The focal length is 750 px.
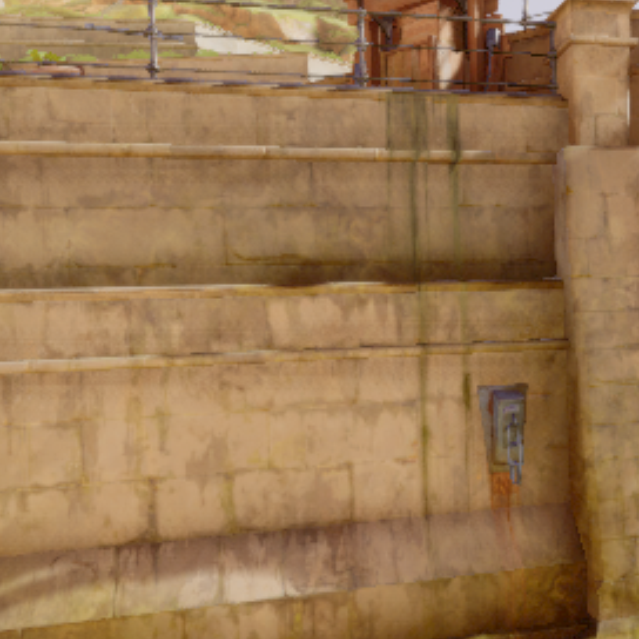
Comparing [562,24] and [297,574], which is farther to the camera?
[562,24]

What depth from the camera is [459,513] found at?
8.05m

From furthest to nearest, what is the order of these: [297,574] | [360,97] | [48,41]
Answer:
[48,41]
[360,97]
[297,574]

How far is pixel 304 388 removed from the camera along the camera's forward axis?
7.95 m

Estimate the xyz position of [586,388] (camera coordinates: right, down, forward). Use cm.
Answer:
(290, 75, 774)

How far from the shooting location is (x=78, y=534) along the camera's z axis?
7.80m

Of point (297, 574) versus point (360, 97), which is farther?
point (360, 97)

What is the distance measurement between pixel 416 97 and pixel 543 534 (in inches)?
196

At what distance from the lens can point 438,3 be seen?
9.16m

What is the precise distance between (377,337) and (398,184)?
1703mm

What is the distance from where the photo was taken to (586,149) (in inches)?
315

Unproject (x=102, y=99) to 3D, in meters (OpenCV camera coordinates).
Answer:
(-2.09, -2.20, 8.02)

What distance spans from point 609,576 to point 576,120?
502cm

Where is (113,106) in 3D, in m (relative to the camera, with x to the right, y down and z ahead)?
(-1.98, -2.14, 8.02)

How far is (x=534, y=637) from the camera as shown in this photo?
757cm

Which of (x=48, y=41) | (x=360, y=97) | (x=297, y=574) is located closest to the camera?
(x=297, y=574)

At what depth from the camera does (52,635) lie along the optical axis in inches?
290

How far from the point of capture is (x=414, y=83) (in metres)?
9.14

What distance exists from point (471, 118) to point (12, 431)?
5.66 m

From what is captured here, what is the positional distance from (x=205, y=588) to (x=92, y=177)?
13.8 feet

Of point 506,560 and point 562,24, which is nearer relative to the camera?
point 506,560

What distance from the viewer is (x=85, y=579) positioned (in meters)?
7.63

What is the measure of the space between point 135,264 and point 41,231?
0.92 m
